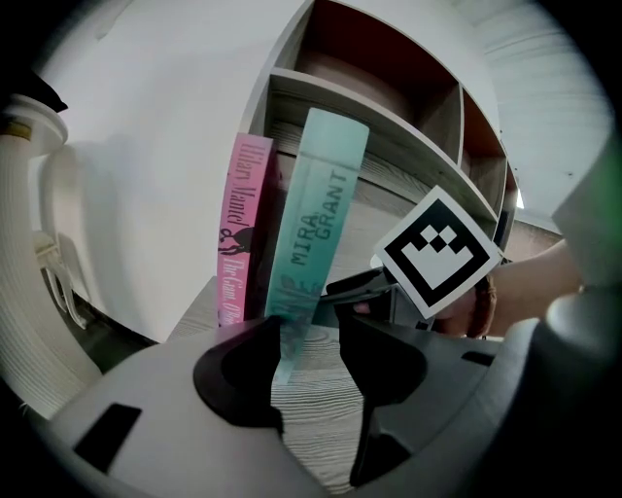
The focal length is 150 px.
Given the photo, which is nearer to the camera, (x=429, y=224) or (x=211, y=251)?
(x=429, y=224)

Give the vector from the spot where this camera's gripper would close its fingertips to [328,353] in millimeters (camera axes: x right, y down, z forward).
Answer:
(19, 111, 84)

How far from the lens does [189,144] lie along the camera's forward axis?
201 mm

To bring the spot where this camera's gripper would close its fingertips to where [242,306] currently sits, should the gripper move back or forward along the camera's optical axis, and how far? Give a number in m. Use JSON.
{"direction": "forward", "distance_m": 0.031}

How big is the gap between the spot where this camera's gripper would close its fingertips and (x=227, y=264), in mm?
92

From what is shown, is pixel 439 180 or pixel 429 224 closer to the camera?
pixel 429 224

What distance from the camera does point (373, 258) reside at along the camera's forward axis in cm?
34.4

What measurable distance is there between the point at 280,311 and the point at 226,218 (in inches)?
3.39

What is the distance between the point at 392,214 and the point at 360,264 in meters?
0.140

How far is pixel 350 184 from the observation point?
0.208 feet

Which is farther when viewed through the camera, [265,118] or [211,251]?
[211,251]

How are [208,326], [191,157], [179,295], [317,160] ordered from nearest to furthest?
[317,160]
[208,326]
[191,157]
[179,295]

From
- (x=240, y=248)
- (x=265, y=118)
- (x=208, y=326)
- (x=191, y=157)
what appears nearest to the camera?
(x=240, y=248)

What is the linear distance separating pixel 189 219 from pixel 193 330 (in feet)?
0.695

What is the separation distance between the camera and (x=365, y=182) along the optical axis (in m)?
0.278

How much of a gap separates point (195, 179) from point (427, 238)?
35.3cm

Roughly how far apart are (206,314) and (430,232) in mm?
293

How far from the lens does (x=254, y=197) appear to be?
11.1 cm

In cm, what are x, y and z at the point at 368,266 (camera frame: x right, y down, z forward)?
(14.7, 5.2, 35.0)

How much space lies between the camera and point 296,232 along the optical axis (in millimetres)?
74

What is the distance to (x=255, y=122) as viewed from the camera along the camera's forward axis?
0.122 m

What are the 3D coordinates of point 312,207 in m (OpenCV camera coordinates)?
(0.001, -0.019, 0.070)

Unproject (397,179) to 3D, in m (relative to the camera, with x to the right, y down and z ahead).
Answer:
(0.189, -0.144, 0.273)

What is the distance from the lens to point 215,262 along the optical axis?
285mm

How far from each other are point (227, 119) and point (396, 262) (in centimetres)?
34.5

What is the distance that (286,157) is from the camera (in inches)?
9.43

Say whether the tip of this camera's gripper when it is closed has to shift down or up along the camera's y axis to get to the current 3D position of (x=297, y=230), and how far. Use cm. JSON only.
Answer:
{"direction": "up", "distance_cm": 6.2}
